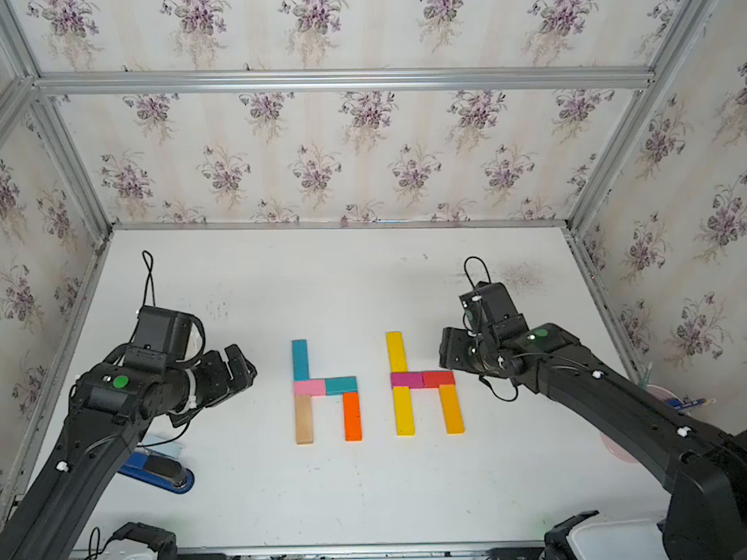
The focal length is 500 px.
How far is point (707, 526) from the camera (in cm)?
42.0
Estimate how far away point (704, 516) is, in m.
0.42
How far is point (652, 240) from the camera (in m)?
1.02
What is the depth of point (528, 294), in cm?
111.0
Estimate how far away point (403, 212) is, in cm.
125.2
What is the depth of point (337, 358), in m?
0.99
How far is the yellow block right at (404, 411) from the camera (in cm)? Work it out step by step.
Endpoints: (404, 384), (404, 438)
Actual size ≈ 10.0 cm
Size in pixels = 438 − 384 = 54 px
Depth = focal length × actual size / size in pixels = 500 × 10.0 / 54 = 92.6 cm
